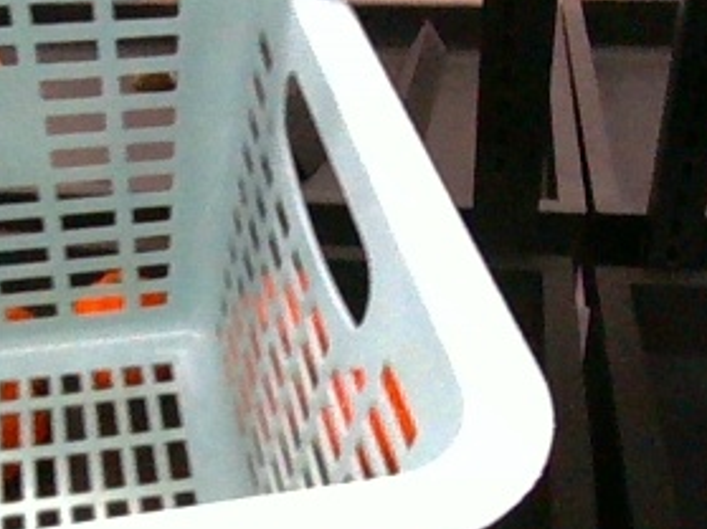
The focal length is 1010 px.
[request] From the viewpoint of this shot, is the point at [247, 69] under 80 cm away?
[reply] Yes
[request] depth of the point at [97, 84]
No need to be exact.
[reply] About 41 cm
[request] What is the distance between the camera and the point at [34, 254]? No need to be exact.
[reply] About 45 cm
[request] Depth estimate for the point at [335, 504], please. No need to be exact.
[reply] About 19 cm
[request] Which one is deeper in the image, the point at [29, 24] or the point at [165, 287]?
[reply] The point at [165, 287]
